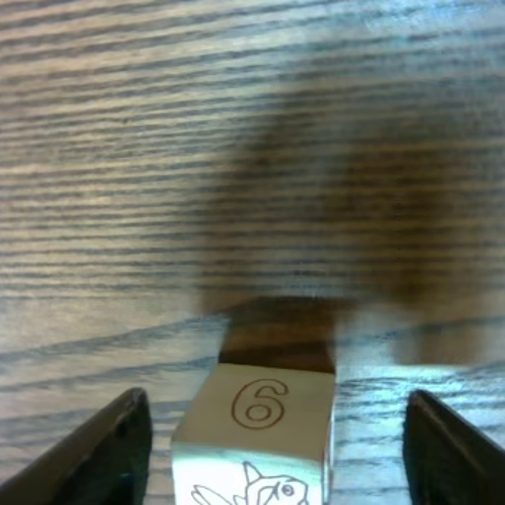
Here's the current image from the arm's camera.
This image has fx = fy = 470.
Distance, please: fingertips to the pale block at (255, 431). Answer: ~5 millimetres.
